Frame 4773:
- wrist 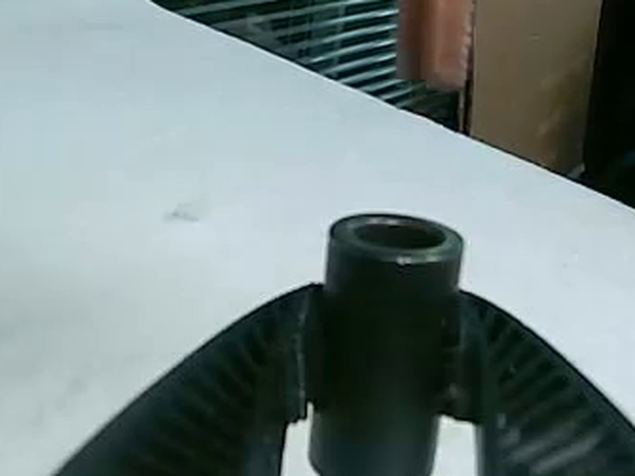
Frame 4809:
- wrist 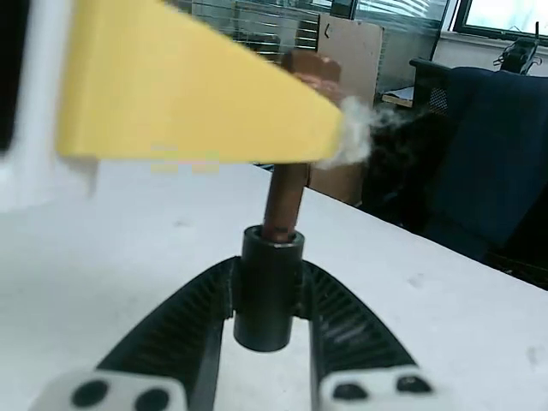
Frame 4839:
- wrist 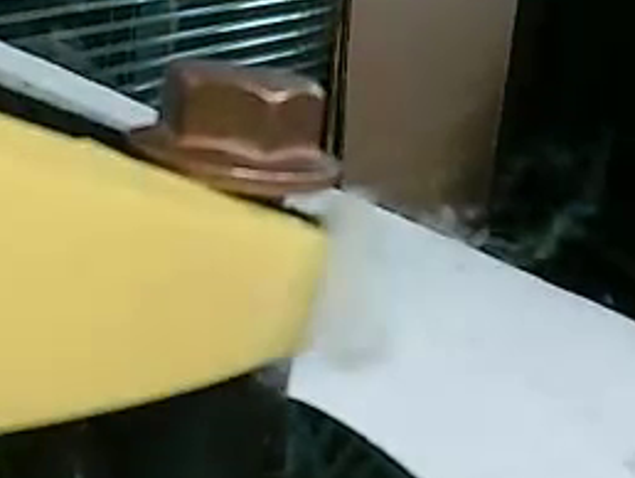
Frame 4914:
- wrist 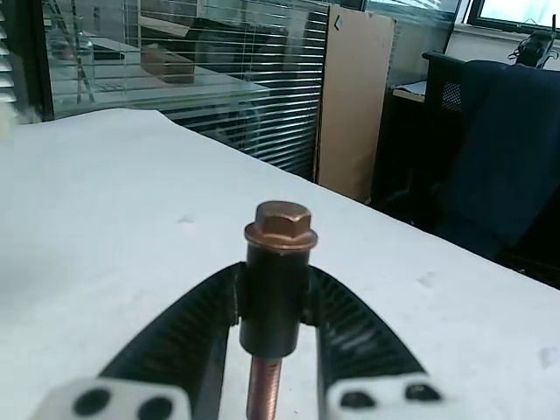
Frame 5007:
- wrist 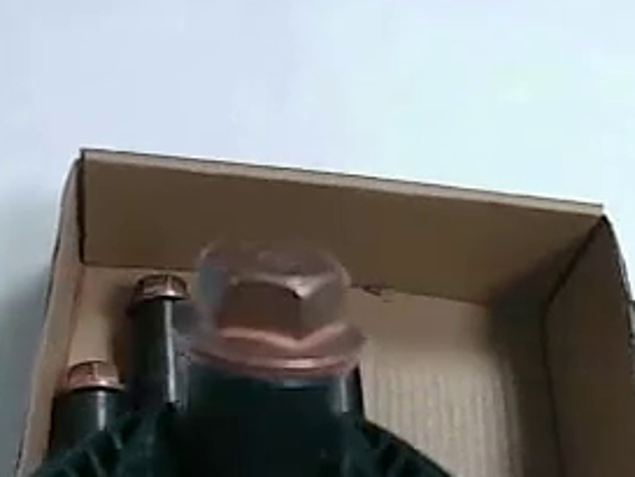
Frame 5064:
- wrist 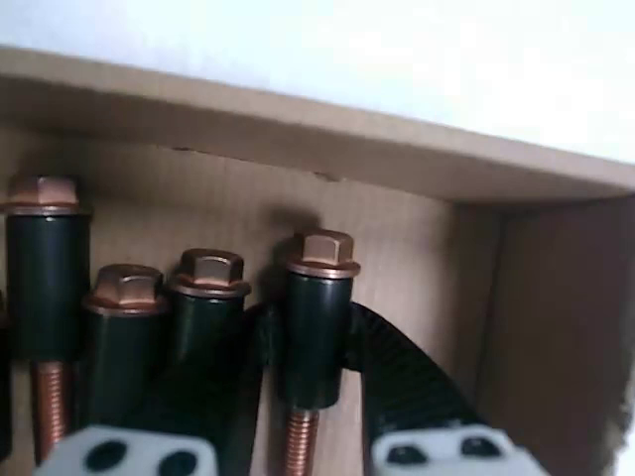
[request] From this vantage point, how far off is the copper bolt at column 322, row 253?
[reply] 0.110 m.
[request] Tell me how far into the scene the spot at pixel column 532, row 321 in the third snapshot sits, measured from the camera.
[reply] 0.441 m.
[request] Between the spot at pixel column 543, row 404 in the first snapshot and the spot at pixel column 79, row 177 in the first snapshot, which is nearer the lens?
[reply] The spot at pixel column 543, row 404 in the first snapshot.
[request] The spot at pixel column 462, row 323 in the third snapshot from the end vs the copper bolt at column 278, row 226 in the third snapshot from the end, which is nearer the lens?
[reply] The copper bolt at column 278, row 226 in the third snapshot from the end.
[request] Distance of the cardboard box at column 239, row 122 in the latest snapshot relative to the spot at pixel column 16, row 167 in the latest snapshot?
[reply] 0.073 m.
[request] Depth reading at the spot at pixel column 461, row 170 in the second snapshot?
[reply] 0.431 m.
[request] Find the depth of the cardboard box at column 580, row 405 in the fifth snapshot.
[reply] 0.295 m.
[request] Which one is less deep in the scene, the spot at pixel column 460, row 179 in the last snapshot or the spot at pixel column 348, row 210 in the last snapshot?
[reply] The spot at pixel column 460, row 179 in the last snapshot.
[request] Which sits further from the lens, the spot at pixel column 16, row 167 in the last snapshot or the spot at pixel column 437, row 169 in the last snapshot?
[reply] The spot at pixel column 16, row 167 in the last snapshot.
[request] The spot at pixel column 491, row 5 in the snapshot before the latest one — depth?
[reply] 0.412 m.
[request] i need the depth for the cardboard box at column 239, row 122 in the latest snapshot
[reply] 0.085 m.
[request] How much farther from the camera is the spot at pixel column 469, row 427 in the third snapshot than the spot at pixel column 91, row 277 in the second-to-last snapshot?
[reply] 0.059 m.
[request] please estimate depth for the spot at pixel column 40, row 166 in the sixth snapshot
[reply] 0.120 m.
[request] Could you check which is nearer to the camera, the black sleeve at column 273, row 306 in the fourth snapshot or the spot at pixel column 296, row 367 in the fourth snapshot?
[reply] The black sleeve at column 273, row 306 in the fourth snapshot.
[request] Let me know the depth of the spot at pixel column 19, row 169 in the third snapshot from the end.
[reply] 0.456 m.
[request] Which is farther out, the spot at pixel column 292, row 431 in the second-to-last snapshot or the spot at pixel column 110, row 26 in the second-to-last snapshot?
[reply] The spot at pixel column 110, row 26 in the second-to-last snapshot.
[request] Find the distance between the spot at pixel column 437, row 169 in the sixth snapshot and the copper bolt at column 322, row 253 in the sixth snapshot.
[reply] 0.033 m.
